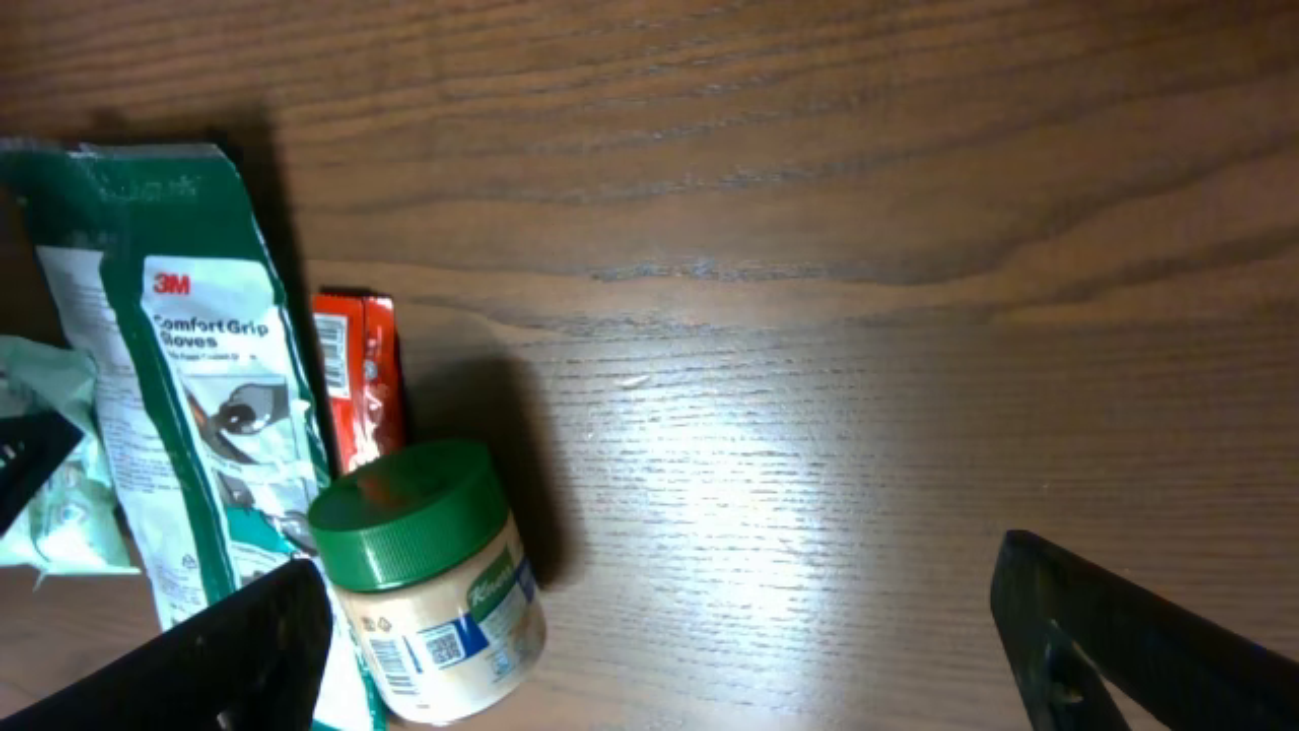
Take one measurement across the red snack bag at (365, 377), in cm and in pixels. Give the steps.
True span ≈ 3.0 cm
Opposite edges: (327, 384), (399, 372)
Apparent span = √((399 − 327)² + (384 − 372)²) = 73 px
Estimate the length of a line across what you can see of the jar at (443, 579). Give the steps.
True span ≈ 6.1 cm
Opposite edges: (347, 615), (522, 551)
Apparent span = √((522 − 347)² + (615 − 551)²) = 186 px
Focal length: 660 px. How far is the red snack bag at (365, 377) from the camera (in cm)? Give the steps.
Depth = focal length × true span ÷ apparent span = 660 × 3.0 ÷ 73 = 27.1 cm
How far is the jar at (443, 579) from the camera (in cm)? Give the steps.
Depth = focal length × true span ÷ apparent span = 660 × 6.1 ÷ 186 = 21.6 cm
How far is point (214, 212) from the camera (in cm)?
23.8
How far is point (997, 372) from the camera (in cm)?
20.1
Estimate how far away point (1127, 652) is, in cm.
6.9
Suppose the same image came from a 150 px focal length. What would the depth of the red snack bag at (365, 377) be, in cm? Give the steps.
Depth = focal length × true span ÷ apparent span = 150 × 3.0 ÷ 73 = 6.2 cm
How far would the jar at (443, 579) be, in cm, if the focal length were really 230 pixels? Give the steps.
Depth = focal length × true span ÷ apparent span = 230 × 6.1 ÷ 186 = 7.5 cm
